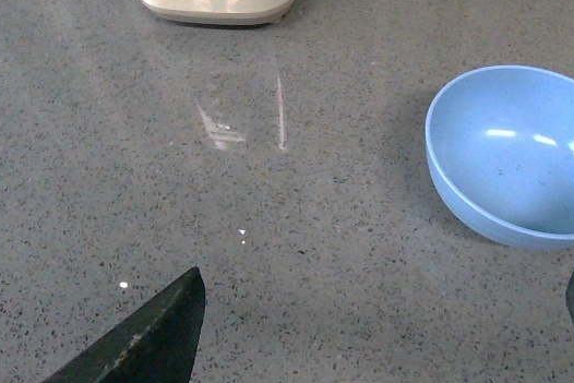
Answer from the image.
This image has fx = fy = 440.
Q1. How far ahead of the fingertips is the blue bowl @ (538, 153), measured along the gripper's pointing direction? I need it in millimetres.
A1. 205

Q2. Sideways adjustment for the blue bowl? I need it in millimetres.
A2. right by 133

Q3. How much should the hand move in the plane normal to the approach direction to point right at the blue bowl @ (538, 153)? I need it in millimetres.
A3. right by 133, then down by 63

